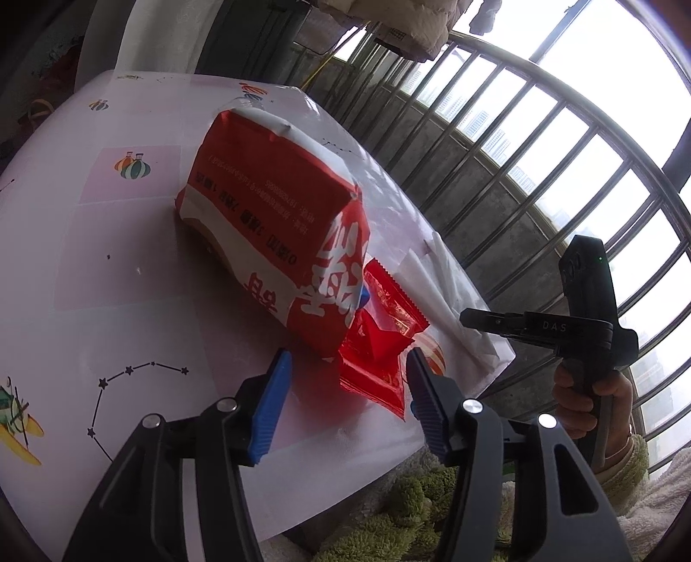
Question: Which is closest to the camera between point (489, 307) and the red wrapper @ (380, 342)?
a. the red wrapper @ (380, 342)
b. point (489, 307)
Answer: a.

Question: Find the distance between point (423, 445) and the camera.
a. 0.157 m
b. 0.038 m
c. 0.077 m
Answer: a.

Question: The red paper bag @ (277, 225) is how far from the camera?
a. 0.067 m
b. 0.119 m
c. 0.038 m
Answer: b.

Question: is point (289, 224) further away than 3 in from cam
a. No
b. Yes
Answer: b.

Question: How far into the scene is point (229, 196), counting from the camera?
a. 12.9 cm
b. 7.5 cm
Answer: a.

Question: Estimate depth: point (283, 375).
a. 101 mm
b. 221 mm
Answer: a.

